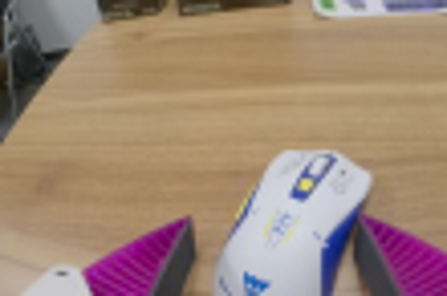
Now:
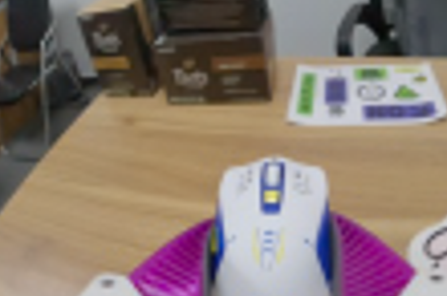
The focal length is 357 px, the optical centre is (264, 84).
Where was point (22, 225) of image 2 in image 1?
[28, 156]
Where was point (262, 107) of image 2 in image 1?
[283, 8]
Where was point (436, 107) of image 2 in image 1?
out of view
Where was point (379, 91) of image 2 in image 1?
out of view
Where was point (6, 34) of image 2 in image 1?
out of view
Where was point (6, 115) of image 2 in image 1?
out of view
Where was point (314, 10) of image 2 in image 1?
out of view
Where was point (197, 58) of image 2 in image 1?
out of view
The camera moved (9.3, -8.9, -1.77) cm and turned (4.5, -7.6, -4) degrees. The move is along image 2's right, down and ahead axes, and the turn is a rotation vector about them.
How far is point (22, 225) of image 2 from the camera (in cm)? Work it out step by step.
Same point in image 1: (28, 156)
Lens distortion: too large to triangulate
Estimated depth ≈ 32.0 cm
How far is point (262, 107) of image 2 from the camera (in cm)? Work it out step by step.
Same point in image 1: (283, 8)
Lens distortion: small
Without the rotation = (283, 8) rotated by (-4.5, 7.6, 4) degrees = (335, 39)
Parallax in x = 335 - 262 = 73 px
Pixels from centre = 335 - 264 = 71 px
Depth = (focal length × move right - pixels from centre × move ahead) / parallax = (357 × 9.3 - 71 × (-1.77)) / 73 = (3320.1 - (-125.67)) / 73 = 3445.77 / 73 = 47.2 cm
